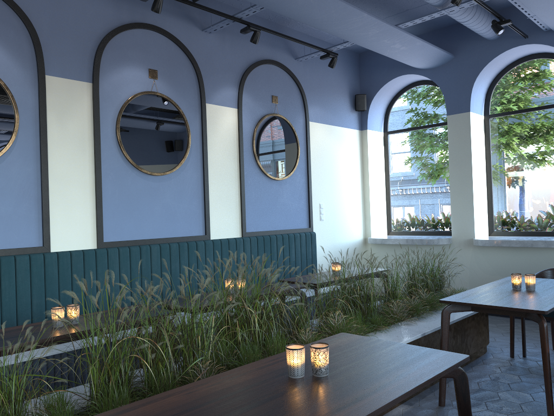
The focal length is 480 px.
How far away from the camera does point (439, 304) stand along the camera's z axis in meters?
4.32

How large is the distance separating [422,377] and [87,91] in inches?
151

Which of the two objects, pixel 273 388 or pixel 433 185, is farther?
pixel 433 185

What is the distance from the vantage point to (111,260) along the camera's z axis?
175 inches

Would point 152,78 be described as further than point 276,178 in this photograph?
No

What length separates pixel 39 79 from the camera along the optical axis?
4.08m

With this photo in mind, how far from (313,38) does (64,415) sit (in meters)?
5.98

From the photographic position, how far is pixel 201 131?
17.5 feet

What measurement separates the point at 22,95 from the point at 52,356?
2.14 m

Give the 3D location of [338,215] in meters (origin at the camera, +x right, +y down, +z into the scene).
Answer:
(0.92, 0.11, 7.09)

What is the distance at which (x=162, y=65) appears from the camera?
16.4 feet

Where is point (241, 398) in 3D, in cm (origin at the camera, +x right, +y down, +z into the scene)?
(-13, 68, 172)

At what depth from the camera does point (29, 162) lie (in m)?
4.03

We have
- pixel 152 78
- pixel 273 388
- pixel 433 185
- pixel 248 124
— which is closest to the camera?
pixel 273 388

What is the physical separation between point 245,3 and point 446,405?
470 cm

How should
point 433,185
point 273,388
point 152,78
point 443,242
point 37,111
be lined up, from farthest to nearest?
point 433,185 → point 443,242 → point 152,78 → point 37,111 → point 273,388

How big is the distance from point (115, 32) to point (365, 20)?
8.37 feet

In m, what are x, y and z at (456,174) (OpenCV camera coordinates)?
(2.44, -0.45, 6.53)

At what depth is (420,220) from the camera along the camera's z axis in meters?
7.44

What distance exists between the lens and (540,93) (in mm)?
6243

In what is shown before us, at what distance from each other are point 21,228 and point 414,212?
555 centimetres

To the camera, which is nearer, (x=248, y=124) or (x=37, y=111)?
(x=37, y=111)

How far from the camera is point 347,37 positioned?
5485mm
